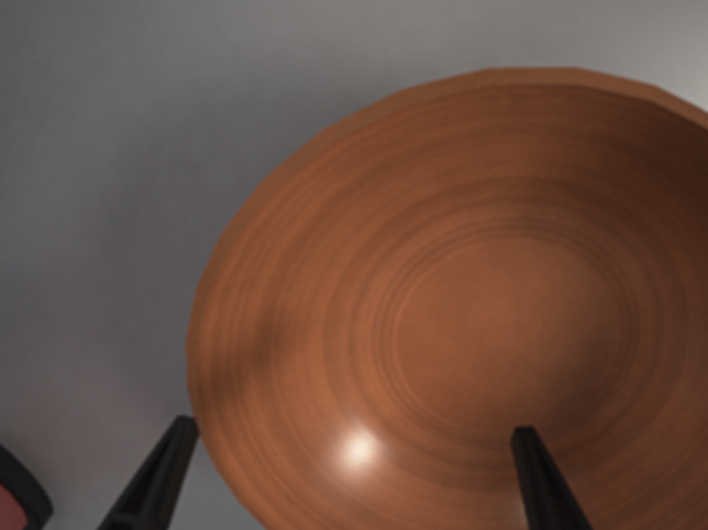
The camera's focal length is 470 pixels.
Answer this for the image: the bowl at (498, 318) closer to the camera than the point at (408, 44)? No
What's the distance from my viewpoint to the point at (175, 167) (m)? Around 0.146 meters.
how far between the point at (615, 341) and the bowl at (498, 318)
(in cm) I get 4.1 centimeters.
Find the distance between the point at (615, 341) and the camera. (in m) Maybe 0.138 meters.
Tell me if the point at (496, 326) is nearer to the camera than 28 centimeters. Yes
